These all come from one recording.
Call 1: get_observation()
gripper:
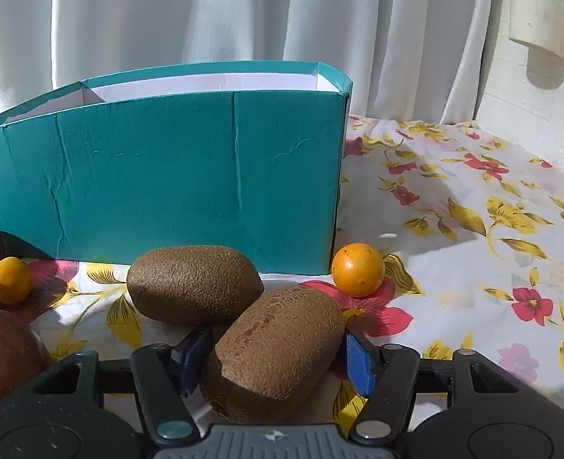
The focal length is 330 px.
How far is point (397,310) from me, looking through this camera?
Roughly 0.177 metres
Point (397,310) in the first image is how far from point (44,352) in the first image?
Roughly 0.180 metres
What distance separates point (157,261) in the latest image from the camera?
Roughly 0.149 metres
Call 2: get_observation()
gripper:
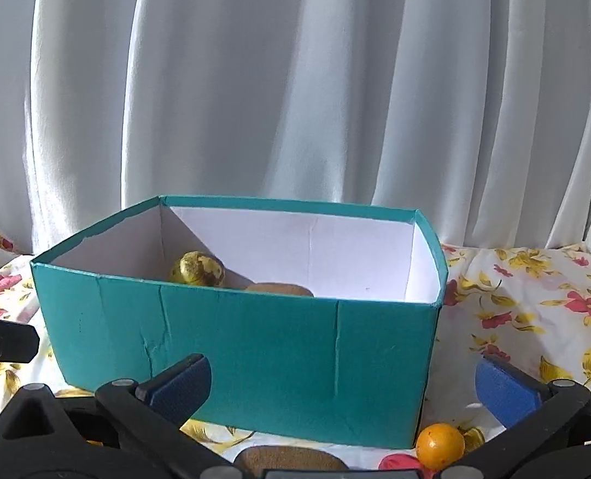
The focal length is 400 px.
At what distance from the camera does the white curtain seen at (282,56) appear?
Roughly 0.482 metres
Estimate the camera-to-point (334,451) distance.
Roughly 0.232 metres
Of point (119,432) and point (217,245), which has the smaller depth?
Point (119,432)
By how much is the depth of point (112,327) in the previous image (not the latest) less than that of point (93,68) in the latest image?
0.297 metres
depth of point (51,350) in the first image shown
Roughly 0.143 metres
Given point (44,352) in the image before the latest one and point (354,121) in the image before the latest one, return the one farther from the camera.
Point (354,121) in the image before the latest one
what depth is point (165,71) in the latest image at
Roughly 0.459 metres
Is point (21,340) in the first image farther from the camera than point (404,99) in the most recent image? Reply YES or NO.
NO
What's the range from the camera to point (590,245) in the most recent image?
Roughly 0.556 metres
